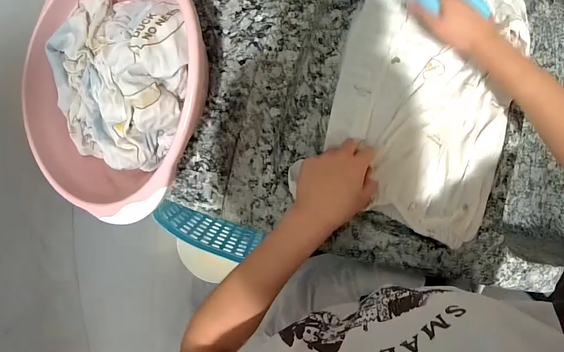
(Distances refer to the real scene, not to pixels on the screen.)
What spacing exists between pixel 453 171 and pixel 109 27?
449 mm

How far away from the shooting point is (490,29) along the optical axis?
0.29m

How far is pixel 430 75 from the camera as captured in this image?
0.39 meters

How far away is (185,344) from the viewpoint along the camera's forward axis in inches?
12.46

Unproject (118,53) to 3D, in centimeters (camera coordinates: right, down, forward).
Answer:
(-17.1, -11.4, 28.7)

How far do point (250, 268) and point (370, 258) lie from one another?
0.15 meters

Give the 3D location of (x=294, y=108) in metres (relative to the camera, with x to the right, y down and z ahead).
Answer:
(0.014, -0.083, 0.404)

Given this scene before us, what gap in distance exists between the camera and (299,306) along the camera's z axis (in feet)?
1.44

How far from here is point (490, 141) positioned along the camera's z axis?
0.36 metres

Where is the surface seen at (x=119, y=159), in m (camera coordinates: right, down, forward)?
(-0.176, -0.014, 0.324)

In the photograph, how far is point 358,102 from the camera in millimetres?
400

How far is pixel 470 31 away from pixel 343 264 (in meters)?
0.35

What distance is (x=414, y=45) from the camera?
1.285ft

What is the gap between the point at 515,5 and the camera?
341 millimetres

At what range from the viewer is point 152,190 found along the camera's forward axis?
0.30 metres
